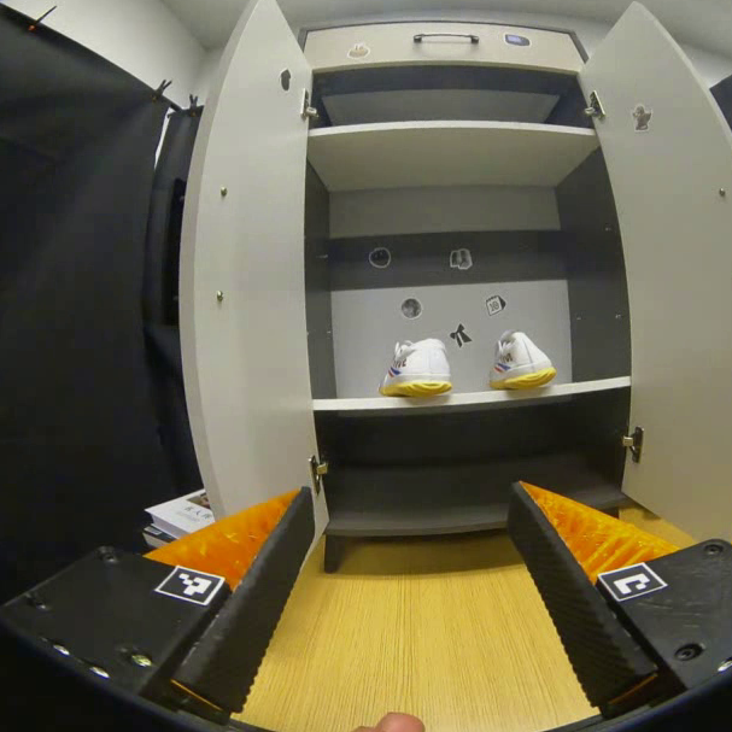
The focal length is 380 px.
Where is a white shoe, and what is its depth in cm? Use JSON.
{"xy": [419, 369], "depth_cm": 47.8}
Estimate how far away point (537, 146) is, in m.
0.563
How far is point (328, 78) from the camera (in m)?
0.553
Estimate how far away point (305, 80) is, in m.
0.498
